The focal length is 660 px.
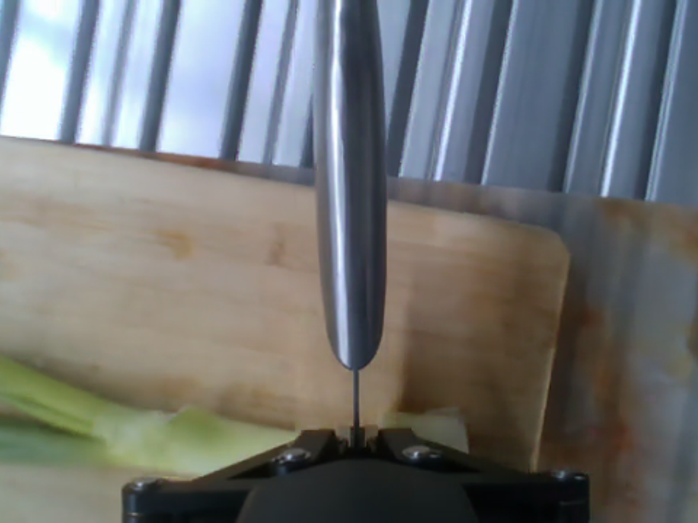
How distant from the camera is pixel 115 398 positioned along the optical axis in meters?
0.310

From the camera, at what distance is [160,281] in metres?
0.308

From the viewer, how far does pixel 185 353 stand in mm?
308

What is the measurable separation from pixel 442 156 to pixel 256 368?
5.30 inches

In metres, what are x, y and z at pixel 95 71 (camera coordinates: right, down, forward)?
(-0.126, -0.094, 0.330)

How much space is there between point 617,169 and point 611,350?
87mm

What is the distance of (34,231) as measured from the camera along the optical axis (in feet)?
1.021

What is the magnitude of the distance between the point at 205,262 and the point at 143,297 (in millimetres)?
33

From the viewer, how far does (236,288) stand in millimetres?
305

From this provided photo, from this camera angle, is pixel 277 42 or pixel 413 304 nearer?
pixel 413 304

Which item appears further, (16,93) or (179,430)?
(16,93)

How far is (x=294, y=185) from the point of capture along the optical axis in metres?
0.306

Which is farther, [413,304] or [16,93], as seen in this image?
[16,93]

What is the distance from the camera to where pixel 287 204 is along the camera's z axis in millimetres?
303

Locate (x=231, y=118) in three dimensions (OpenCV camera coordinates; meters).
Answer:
(-0.058, -0.071, 0.326)

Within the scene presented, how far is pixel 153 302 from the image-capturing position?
0.308m

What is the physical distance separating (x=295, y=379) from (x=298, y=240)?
0.064 m

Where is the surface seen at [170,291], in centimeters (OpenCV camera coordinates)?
(-8.2, 1.4, 30.7)

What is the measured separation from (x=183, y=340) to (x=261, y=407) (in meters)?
0.047

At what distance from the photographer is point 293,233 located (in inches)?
11.94
